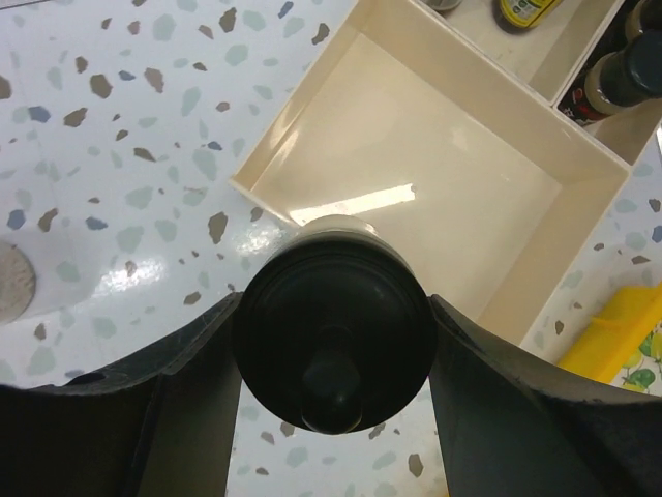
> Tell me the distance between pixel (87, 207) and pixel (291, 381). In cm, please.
Just about 27.3 cm.
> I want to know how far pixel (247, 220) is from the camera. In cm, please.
Roughly 32.4 cm from the viewpoint.
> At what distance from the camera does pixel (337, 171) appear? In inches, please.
It's 12.9 in away.
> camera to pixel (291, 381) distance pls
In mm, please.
I'd estimate 117 mm.
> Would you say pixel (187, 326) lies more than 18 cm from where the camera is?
no
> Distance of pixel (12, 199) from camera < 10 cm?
no
